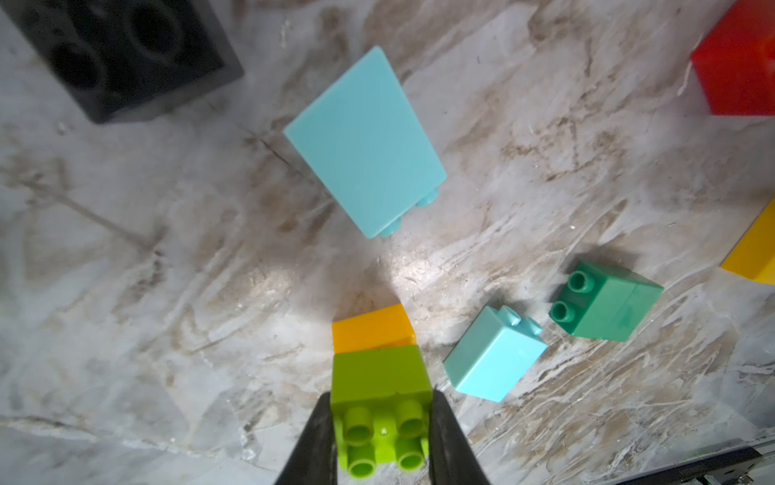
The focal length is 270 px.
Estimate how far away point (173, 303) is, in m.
0.100
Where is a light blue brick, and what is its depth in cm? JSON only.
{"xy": [501, 346], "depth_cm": 12.4}
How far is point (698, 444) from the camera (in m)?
0.268
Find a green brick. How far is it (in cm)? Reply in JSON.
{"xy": [380, 382], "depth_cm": 8.6}
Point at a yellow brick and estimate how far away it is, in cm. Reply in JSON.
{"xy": [380, 329], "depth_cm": 10.9}
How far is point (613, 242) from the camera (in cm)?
13.1
